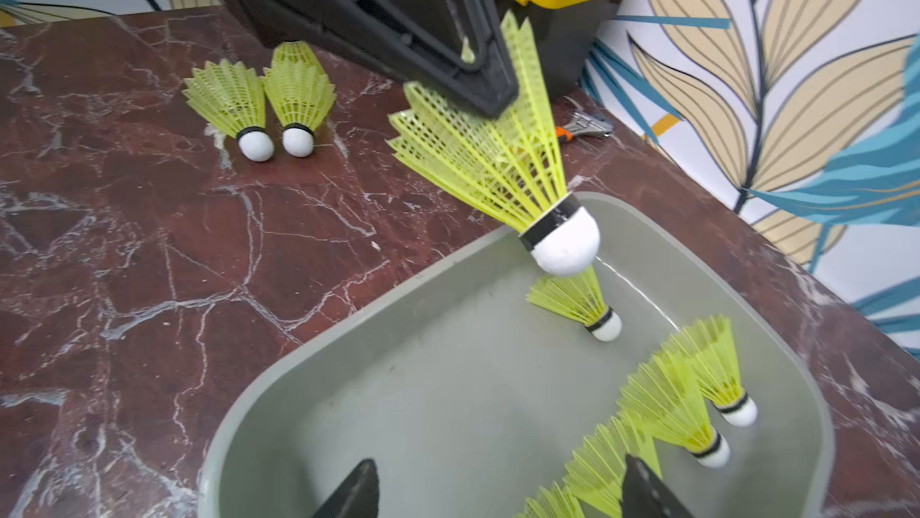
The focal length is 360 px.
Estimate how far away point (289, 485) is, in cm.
21.1
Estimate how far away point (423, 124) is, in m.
0.123
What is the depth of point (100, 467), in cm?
20.4
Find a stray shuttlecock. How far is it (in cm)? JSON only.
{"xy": [224, 92], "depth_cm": 32.1}
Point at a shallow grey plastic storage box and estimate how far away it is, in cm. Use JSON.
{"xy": [460, 386], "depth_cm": 26.8}
